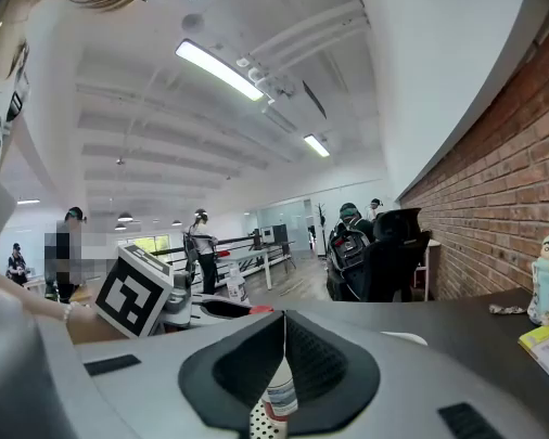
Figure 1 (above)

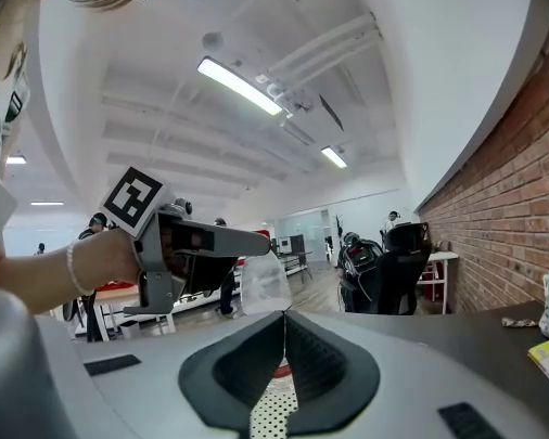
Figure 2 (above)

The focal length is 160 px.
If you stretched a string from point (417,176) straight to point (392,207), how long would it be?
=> 2.14 m
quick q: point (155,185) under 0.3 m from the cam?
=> Yep
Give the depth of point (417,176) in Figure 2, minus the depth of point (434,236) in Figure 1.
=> 0.69 m
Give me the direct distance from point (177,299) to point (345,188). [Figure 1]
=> 4.98 m
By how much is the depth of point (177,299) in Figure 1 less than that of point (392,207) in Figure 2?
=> 3.66 m
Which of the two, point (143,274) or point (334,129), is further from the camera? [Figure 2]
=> Point (334,129)
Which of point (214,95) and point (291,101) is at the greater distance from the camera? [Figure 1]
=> Point (214,95)
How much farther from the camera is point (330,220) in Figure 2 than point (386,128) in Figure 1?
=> 2.70 m
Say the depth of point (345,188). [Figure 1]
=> 4.51 m
